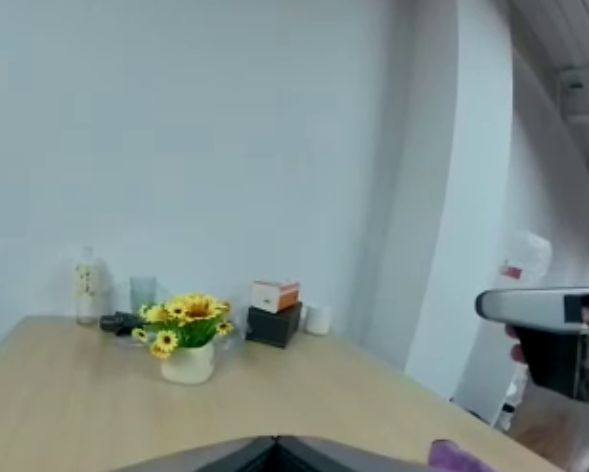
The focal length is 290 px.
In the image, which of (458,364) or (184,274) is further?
(458,364)

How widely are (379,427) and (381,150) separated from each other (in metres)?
1.094

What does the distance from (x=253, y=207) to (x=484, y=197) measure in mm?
1053

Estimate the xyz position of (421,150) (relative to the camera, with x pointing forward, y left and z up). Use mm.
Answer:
(1223, -545, 385)

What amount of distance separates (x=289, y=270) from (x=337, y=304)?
0.946 ft

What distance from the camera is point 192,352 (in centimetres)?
49.5

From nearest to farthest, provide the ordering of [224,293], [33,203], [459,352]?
[33,203]
[224,293]
[459,352]

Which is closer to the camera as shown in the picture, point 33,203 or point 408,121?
point 33,203

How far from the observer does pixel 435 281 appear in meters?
1.114

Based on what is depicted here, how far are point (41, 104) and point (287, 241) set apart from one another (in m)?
0.883

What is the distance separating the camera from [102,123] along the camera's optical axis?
2.364 ft

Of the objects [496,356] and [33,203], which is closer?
[33,203]

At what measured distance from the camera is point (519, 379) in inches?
52.63

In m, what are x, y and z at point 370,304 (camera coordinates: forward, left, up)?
(1.283, -0.352, -0.309)

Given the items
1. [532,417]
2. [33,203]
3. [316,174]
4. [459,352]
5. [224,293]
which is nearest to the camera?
[33,203]

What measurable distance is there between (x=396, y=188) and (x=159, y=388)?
4.013ft

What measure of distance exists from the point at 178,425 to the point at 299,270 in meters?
0.756

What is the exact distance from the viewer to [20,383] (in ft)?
1.142

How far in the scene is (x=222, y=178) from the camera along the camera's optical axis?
0.910 meters

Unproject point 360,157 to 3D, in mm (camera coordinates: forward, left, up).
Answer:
(1186, -267, 323)

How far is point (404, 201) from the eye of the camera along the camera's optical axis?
125.9 centimetres

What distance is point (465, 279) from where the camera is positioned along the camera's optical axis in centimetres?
121.9

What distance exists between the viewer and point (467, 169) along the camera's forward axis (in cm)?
116.5
